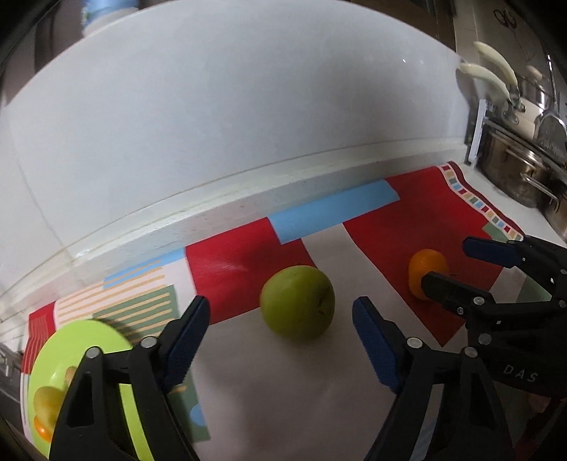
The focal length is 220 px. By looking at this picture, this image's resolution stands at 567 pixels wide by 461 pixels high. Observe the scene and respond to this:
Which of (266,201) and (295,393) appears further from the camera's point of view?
(266,201)

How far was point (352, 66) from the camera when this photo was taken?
6.61 inches

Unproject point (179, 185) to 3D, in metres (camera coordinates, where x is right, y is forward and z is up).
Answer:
(-0.096, 0.187, 0.052)

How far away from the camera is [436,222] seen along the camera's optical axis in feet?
0.669

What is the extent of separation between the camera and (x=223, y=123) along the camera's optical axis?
0.549ft

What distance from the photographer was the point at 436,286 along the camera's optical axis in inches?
4.31

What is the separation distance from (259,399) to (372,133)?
297 millimetres

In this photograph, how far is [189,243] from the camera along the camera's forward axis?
199 mm

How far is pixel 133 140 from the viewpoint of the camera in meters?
0.140

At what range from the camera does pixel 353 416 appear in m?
0.096

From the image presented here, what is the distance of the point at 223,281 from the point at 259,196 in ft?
0.293

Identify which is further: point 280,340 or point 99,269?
point 99,269

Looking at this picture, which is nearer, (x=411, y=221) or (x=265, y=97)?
(x=265, y=97)

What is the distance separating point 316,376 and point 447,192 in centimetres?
29.8

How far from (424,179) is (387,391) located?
0.270 meters

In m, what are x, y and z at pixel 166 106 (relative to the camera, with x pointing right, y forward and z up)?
(-0.095, 0.136, 0.110)

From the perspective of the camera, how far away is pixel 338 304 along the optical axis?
159 millimetres

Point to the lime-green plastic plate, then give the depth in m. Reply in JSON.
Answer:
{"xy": [106, 337], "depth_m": 0.124}
